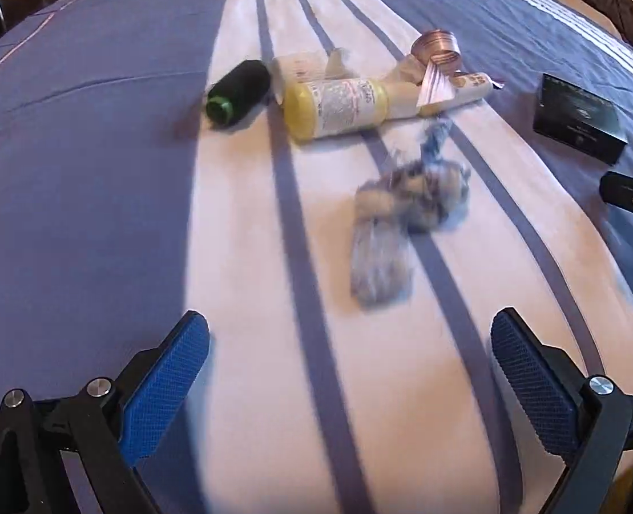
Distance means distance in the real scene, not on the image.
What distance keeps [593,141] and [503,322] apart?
0.567 ft

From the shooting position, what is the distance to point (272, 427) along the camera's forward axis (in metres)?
0.105

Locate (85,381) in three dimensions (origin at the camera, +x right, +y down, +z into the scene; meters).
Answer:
(-0.090, 0.051, 0.109)

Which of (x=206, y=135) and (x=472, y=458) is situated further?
(x=206, y=135)

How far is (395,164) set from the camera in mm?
174

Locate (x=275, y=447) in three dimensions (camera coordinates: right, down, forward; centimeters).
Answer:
(-1.4, 6.2, 10.2)

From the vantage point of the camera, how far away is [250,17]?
311mm

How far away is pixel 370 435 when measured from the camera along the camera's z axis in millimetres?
103

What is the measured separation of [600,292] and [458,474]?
0.104 meters

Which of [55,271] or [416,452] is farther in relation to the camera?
[55,271]

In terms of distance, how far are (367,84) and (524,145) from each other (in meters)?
0.106

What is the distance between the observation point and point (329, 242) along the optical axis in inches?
5.77

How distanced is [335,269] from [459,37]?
300 mm

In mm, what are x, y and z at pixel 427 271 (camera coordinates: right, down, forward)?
(44, 6, 136)

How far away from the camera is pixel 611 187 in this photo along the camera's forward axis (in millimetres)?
142

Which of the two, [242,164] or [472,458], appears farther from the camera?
[242,164]

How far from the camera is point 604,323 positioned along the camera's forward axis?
116 mm

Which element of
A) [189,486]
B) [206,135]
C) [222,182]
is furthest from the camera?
[206,135]

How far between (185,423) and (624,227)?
0.232 m

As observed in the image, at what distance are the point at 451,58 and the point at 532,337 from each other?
0.172 m

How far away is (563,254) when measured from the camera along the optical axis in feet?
0.444

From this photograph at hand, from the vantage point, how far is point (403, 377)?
0.113 m

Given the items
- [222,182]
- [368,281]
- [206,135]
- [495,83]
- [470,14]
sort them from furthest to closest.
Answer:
1. [470,14]
2. [495,83]
3. [206,135]
4. [222,182]
5. [368,281]
